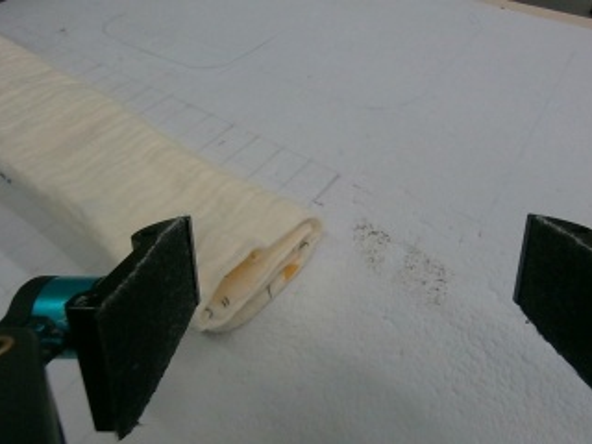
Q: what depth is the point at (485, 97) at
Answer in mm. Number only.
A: 256
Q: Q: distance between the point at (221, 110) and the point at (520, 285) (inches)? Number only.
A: 8.4
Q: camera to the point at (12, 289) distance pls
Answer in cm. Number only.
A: 18.0
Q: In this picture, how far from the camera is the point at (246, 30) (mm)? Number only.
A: 334
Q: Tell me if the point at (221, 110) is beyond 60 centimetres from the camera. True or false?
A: false
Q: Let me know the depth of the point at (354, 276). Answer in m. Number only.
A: 0.174
